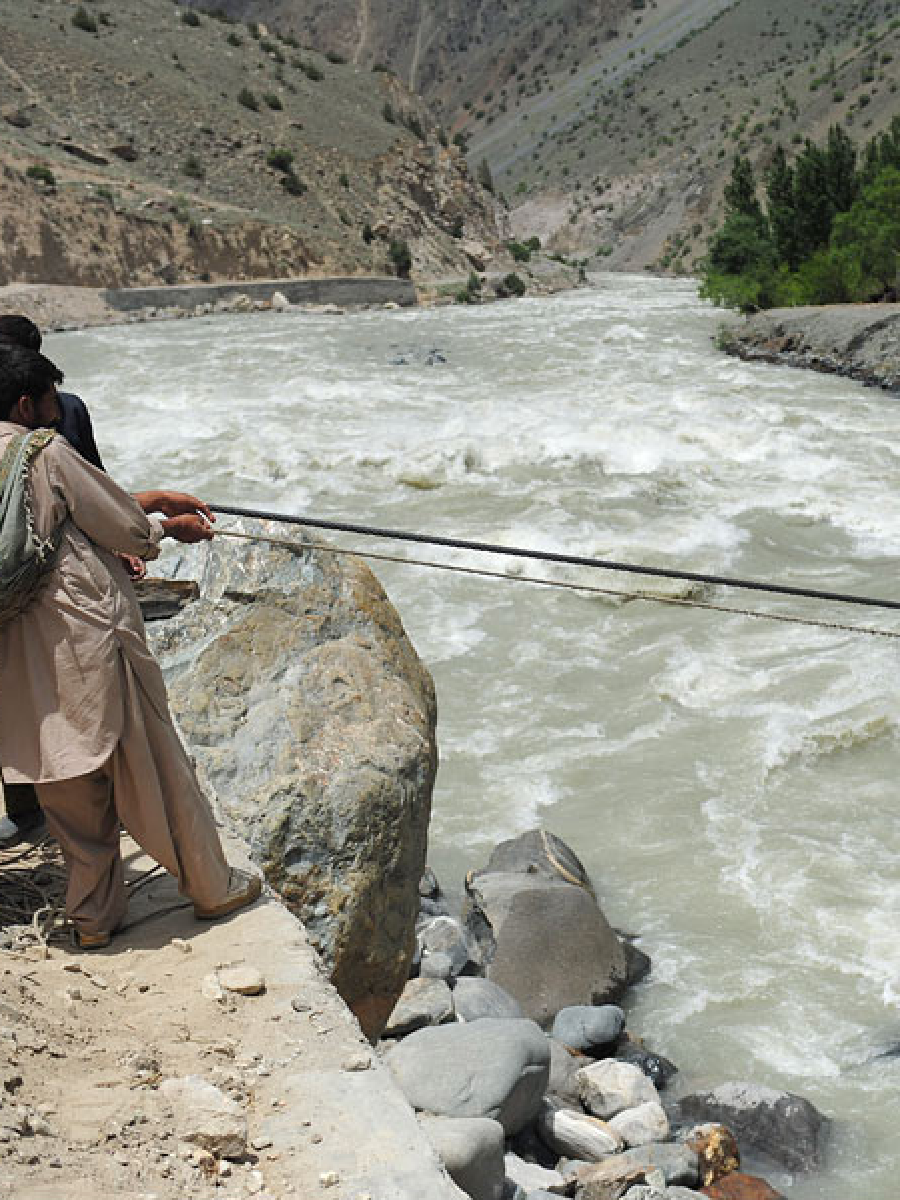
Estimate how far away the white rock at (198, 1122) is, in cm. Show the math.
Edges: (159, 1089), (248, 1144)
Actual span ≈ 24.5 cm
Span in the image = √((248 − 159)² + (1144 − 1089)²) = 105 px
Focal length ≈ 1320 px
Distance = focal length × actual span ÷ span in the image = 1320 × 24.5 ÷ 105 = 308.0 cm
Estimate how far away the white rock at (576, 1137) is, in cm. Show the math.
Edges: (538, 1122), (623, 1148)
Actual span ≈ 31.8 cm
Span in the image = √((623 − 538)² + (1148 − 1122)²) = 89 px
Distance = focal length × actual span ÷ span in the image = 1320 × 31.8 ÷ 89 = 471.6 cm
